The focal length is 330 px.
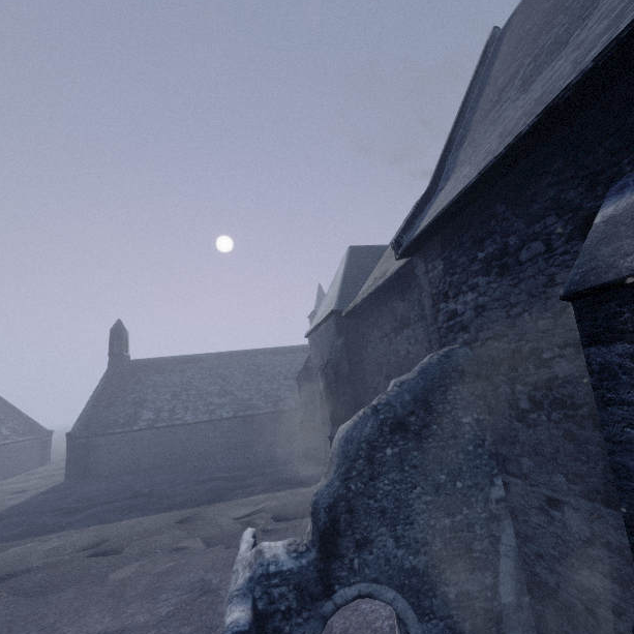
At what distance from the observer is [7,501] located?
1960 centimetres

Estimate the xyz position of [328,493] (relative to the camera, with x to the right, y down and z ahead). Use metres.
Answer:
(0.18, 2.66, 4.97)

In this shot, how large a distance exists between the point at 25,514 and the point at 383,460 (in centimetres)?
2017

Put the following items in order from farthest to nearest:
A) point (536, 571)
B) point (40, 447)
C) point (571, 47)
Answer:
1. point (40, 447)
2. point (536, 571)
3. point (571, 47)

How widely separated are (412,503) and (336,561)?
1371 mm

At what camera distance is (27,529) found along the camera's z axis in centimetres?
1391

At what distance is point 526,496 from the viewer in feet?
15.7

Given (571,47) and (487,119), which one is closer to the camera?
(571,47)

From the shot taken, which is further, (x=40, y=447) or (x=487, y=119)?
(x=40, y=447)

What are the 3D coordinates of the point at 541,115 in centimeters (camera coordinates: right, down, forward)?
(250, -224, 365)

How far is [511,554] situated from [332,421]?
8750mm

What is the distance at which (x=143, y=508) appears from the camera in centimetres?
1481

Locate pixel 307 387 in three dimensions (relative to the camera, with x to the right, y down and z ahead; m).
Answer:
(-0.56, 4.44, 20.85)

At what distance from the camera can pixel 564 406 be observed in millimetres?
4103

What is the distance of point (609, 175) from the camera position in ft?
11.2

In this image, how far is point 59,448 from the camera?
52.2 metres

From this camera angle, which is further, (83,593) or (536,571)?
(83,593)

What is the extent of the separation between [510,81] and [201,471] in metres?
23.7

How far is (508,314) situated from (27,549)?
16684mm

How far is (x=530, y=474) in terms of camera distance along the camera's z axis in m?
4.69

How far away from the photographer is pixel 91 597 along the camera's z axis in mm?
8048

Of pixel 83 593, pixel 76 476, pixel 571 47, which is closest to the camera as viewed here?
pixel 571 47

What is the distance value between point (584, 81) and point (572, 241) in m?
1.60
